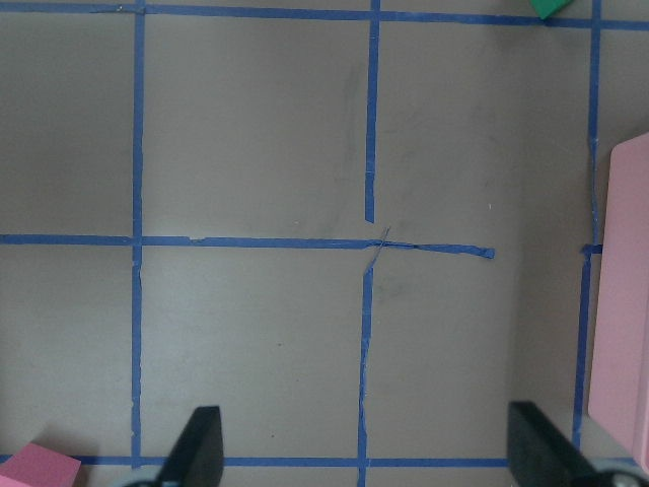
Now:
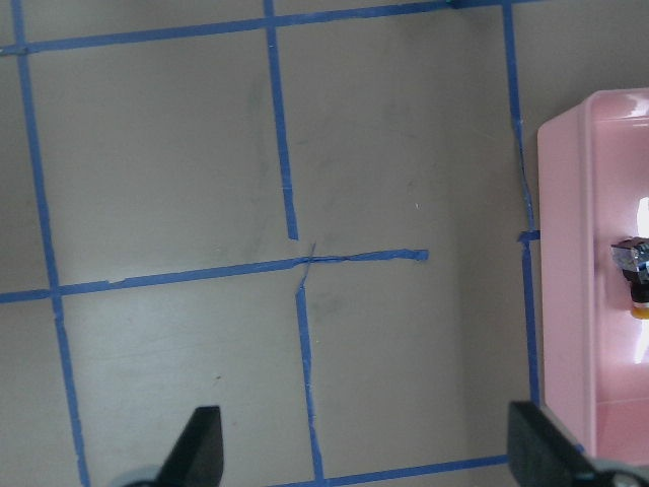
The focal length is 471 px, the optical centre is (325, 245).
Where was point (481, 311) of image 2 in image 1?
[537, 315]
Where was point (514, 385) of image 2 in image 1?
[560, 391]
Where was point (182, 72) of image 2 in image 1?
[287, 51]
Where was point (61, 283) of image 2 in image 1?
[144, 233]
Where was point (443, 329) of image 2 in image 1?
[499, 326]
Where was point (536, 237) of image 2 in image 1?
[599, 251]
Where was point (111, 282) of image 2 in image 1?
[191, 239]
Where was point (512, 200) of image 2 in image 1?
[580, 212]
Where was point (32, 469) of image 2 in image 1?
[87, 409]
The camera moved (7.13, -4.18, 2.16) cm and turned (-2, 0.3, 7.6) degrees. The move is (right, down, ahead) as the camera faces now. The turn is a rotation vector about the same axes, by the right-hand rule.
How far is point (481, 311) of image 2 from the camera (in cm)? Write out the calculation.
Same point in image 1: (537, 315)
Lens distortion: small
With the camera's turn undone = (537, 315) rotated by (2, -0.3, -7.6) degrees = (540, 270)
Shift in x = 540 - 481 = 59 px
Pixels from centre = 540 - 325 = 215 px
Depth = (focal length * move right - pixels from centre * move ahead) / shift = (471 * 7.13 - 215 * 2.16) / 59 = (3358.23 - 464.4) / 59 = 2893.83 / 59 = 49.0 cm
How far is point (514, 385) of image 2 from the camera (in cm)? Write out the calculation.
Same point in image 1: (560, 391)
Lens distortion: small
With the camera's turn undone = (560, 391) rotated by (2, -0.3, -7.6) degrees = (571, 341)
Shift in x = 571 - 514 = 57 px
Pixels from centre = 571 - 325 = 246 px
Depth = (focal length * move right - pixels from centre * move ahead) / shift = (471 * 7.13 - 246 * 2.16) / 57 = (3358.23 - 531.36) / 57 = 2826.87 / 57 = 49.6 cm
